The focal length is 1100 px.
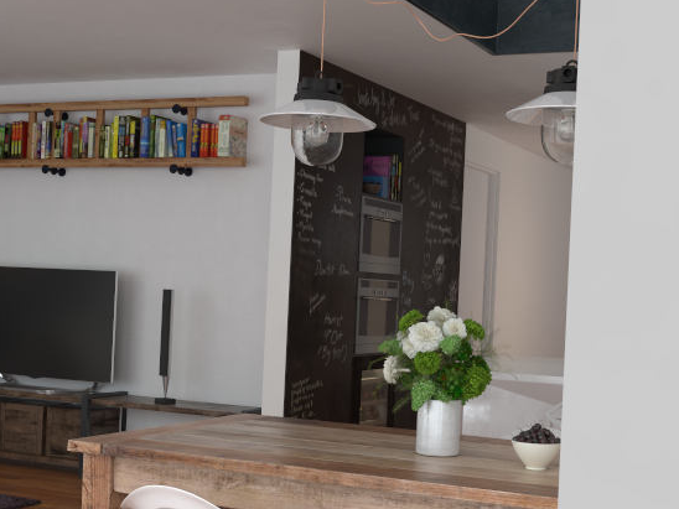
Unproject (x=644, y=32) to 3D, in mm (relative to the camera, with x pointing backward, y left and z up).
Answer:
(-722, -203, 148)

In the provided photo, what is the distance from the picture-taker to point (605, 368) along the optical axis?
0.72 meters

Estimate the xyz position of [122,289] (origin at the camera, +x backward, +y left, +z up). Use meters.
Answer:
(-7.20, 1.39, -0.23)

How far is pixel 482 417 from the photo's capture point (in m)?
5.02

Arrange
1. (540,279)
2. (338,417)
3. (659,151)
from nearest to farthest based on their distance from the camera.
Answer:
(659,151) < (338,417) < (540,279)

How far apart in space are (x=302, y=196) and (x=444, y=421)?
3.02 metres

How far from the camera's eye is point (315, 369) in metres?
6.25

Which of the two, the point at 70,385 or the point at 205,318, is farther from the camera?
the point at 70,385

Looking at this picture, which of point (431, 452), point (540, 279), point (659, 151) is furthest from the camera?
point (540, 279)

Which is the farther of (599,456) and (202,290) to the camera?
(202,290)

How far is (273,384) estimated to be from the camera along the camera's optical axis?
19.7 feet

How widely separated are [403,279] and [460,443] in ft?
12.4

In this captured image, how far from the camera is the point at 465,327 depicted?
10.6 ft

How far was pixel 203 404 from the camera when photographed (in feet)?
22.1

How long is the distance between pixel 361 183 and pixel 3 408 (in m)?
2.72

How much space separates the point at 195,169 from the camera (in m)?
6.97

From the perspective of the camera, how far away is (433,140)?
7.65 metres

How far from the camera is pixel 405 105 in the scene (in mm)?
7238

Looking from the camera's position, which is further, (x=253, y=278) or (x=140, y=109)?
(x=140, y=109)

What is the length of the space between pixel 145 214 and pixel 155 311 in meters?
0.62

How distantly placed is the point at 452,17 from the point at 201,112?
2220mm

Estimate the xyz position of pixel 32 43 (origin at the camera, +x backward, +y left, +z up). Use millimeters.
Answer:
(-6321, 1696, 1168)

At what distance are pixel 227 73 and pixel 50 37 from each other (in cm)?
113
